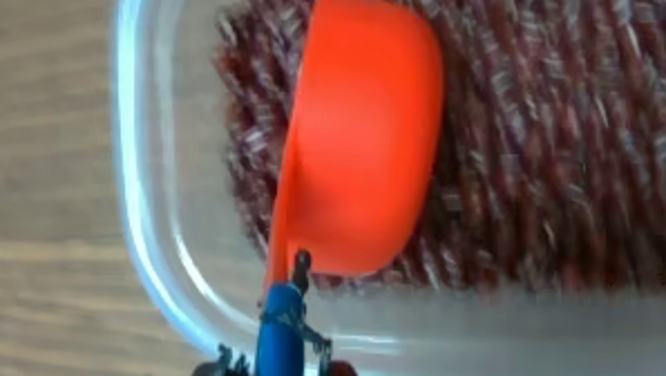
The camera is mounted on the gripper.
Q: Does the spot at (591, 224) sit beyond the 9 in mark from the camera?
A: No
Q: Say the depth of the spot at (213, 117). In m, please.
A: Somewhere near 0.193 m.
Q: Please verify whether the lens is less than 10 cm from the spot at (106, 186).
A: No
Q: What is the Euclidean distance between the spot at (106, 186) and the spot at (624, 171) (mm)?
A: Roughly 165 mm.
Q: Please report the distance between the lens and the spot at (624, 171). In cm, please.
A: I'd estimate 17.4 cm.
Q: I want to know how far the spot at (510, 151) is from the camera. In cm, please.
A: Roughly 18.1 cm from the viewpoint.
